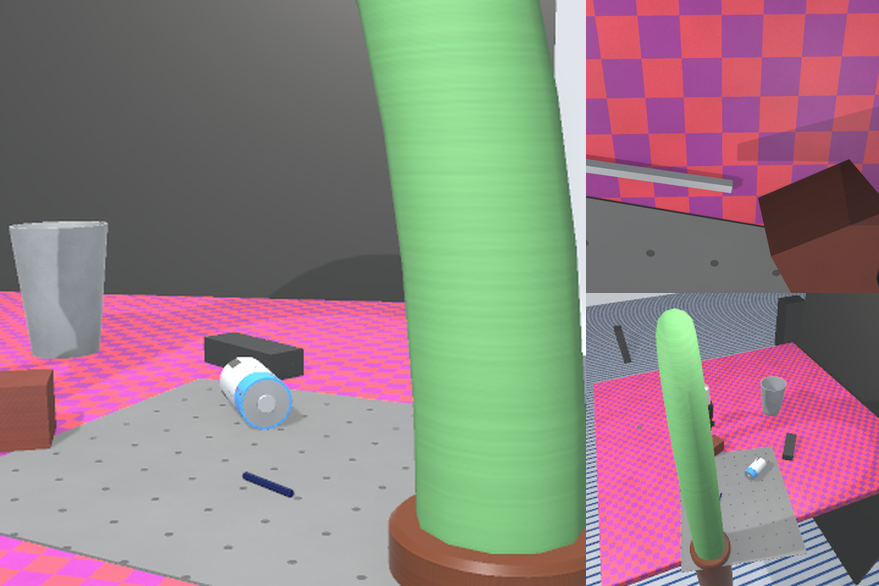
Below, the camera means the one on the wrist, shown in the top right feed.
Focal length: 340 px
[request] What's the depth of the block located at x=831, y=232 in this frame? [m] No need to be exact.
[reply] 0.12m
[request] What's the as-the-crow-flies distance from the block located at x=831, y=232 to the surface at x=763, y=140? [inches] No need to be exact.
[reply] 2in
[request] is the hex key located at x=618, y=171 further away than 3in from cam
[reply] yes
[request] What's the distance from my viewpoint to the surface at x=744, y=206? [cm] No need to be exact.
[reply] 16cm
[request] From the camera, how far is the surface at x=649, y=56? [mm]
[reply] 129mm
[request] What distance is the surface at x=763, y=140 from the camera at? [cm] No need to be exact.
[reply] 15cm
